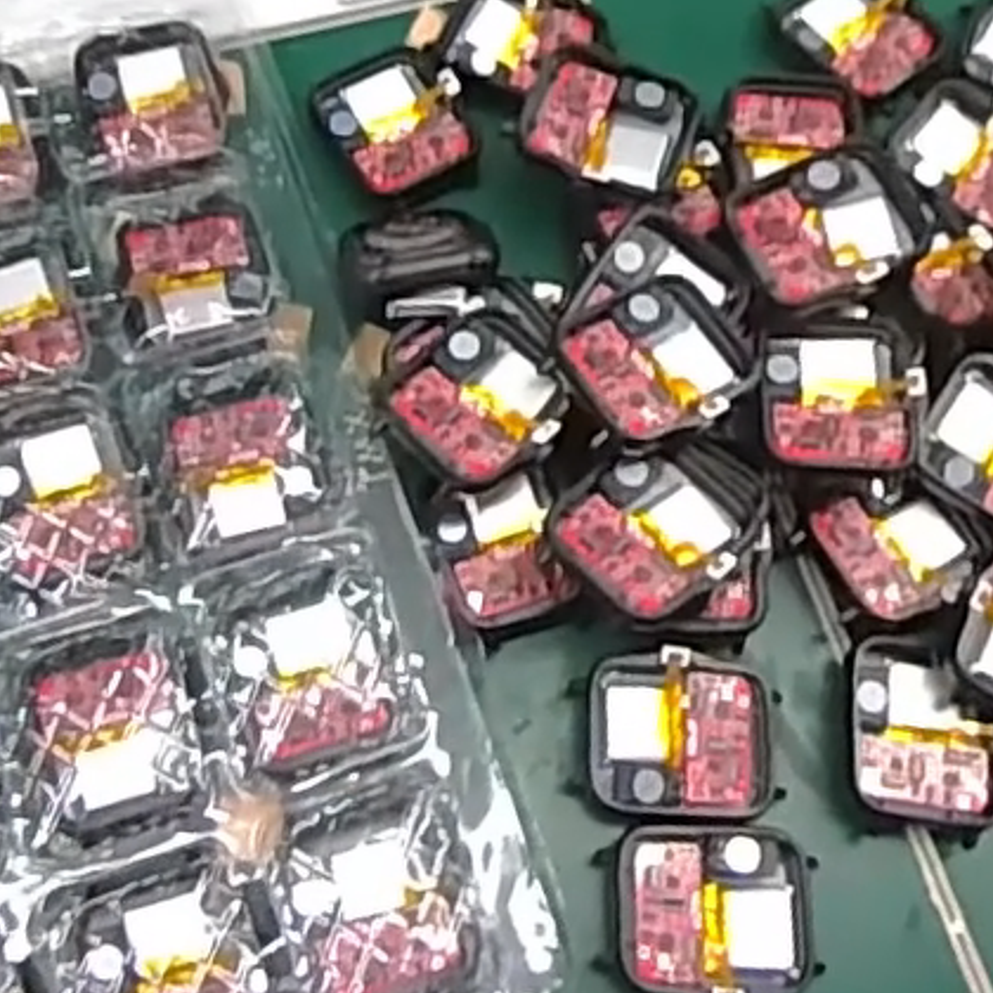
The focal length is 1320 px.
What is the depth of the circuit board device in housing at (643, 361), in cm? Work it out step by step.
Endpoints: (576, 389), (736, 336)
Real size ≈ 4.0 cm
Apparent size = √((736 − 576)² + (389 − 336)²) = 169 px
Depth = focal length × real size / apparent size = 1320 × 4.0 / 169 = 31.2 cm
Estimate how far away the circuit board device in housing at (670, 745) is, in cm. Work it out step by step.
Endpoints: (586, 734), (771, 734)
Real size ≈ 4.3 cm
Apparent size = 771 − 586 = 185 px
Depth = focal length × real size / apparent size = 1320 × 4.3 / 185 = 30.7 cm
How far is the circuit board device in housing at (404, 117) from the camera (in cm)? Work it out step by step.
Endpoints: (370, 60), (430, 191)
Real size ≈ 4.0 cm
Apparent size = √((430 − 370)² + (191 − 60)²) = 144 px
Depth = focal length × real size / apparent size = 1320 × 4.0 / 144 = 36.7 cm
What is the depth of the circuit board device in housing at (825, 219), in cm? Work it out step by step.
Endpoints: (748, 271), (907, 191)
Real size ≈ 4.4 cm
Apparent size = √((907 − 748)² + (271 − 191)²) = 178 px
Depth = focal length × real size / apparent size = 1320 × 4.4 / 178 = 32.6 cm
